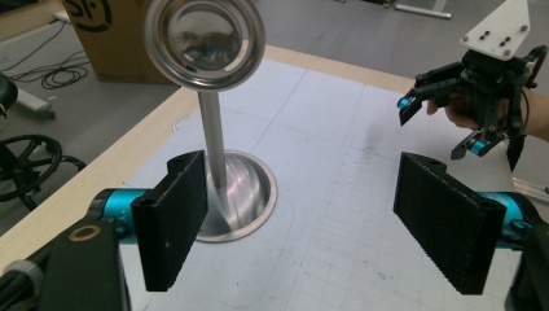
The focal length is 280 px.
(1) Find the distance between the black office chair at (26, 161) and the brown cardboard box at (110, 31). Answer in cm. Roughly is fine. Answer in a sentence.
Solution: Measured point to point, the black office chair at (26, 161) and the brown cardboard box at (110, 31) are 77 cm apart.
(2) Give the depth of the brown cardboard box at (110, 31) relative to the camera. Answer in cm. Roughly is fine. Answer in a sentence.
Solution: From where the picture was taken, the brown cardboard box at (110, 31) is about 143 cm away.
